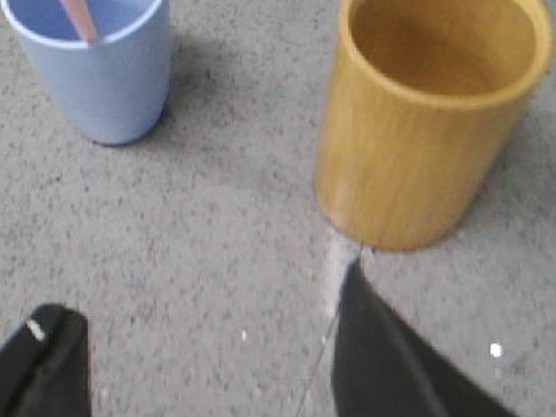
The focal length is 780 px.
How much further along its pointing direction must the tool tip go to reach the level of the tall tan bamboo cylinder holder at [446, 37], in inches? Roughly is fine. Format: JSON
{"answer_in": 10}

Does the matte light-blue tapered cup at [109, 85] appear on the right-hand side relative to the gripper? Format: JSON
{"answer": false}

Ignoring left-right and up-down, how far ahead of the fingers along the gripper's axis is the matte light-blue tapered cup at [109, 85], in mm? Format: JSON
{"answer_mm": 261}

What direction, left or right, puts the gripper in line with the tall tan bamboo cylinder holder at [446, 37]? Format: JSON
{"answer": "right"}

